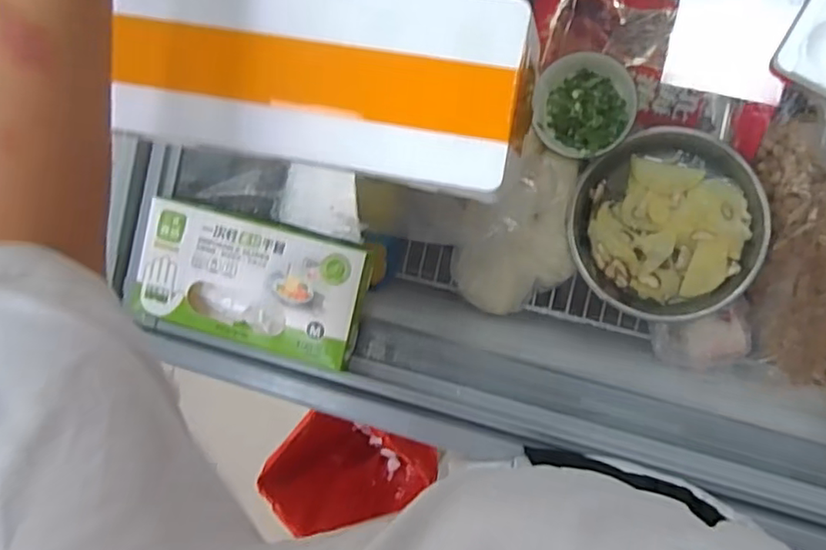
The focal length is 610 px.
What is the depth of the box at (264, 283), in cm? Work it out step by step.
Edge pixels: (139, 255), (359, 313)
True size ≈ 21.0 cm
Size in the image = √((359 − 139)² + (313 − 255)²) = 228 px
Depth = focal length × true size / size in the image = 610 × 21.0 / 228 = 56.2 cm
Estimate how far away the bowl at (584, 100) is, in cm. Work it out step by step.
Edge pixels: (584, 52), (584, 160)
True size ≈ 12.4 cm
Size in the image = 160 − 52 = 108 px
Depth = focal length × true size / size in the image = 610 × 12.4 / 108 = 70.0 cm
